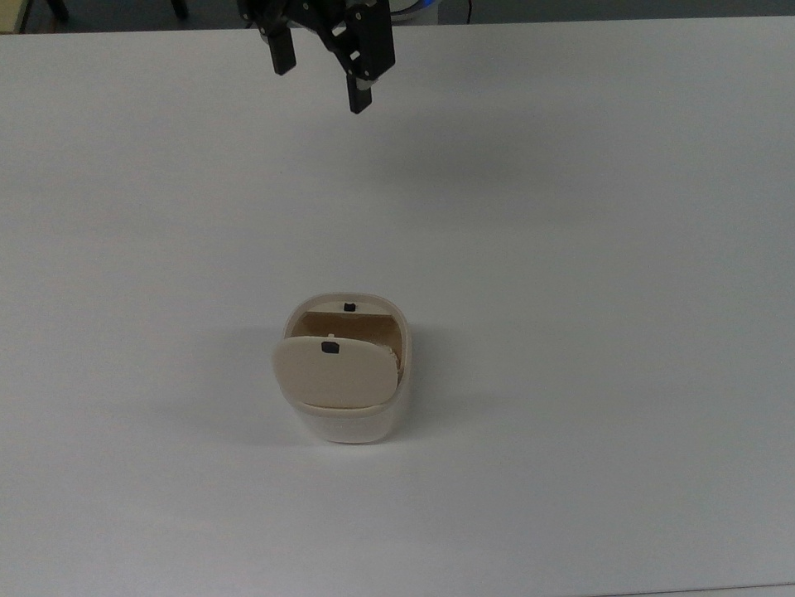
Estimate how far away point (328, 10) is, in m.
0.556
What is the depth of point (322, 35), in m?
0.570
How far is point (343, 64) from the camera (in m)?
0.585
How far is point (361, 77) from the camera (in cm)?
59.2
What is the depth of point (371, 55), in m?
0.560
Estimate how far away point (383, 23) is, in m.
0.555
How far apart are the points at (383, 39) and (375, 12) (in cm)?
2.4
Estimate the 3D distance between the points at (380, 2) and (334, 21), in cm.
4.2
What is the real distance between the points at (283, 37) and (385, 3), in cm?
12.7
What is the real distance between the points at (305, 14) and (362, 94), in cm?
7.5
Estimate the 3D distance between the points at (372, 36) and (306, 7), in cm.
5.6
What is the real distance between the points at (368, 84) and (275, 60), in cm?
9.6
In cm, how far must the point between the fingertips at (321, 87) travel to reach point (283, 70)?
4.0
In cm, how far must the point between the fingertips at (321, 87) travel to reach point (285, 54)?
4.3
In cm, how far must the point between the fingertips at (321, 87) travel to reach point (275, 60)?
4.5
